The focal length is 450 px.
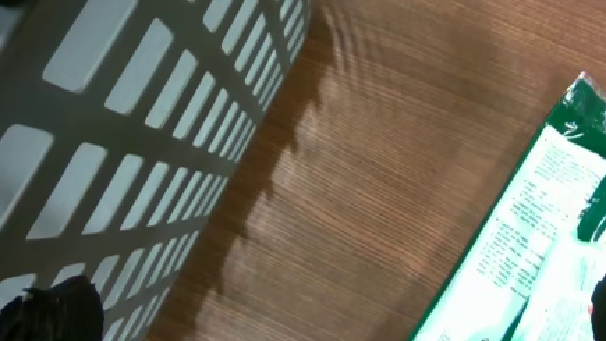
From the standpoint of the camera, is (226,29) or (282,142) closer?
(226,29)

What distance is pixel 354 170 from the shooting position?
12.91 inches

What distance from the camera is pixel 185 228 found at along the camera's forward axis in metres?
0.287

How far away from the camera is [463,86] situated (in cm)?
32.4

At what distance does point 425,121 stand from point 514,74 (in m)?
0.078

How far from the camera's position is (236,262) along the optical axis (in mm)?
332

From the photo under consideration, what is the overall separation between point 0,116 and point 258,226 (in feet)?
0.789

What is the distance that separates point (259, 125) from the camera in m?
0.339

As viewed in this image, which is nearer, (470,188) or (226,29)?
(226,29)

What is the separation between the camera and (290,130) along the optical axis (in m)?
0.338

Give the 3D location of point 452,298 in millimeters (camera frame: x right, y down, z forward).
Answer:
(99, 85, 294)

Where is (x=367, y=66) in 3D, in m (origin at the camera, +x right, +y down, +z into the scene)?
(0.049, -0.079, 0.336)

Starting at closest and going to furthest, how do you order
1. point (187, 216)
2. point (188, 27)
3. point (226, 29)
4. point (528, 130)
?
point (188, 27) → point (226, 29) → point (187, 216) → point (528, 130)

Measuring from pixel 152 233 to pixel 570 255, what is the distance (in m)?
0.239

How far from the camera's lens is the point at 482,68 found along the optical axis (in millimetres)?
323

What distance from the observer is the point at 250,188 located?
0.337 m

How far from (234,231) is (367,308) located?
10.8 cm
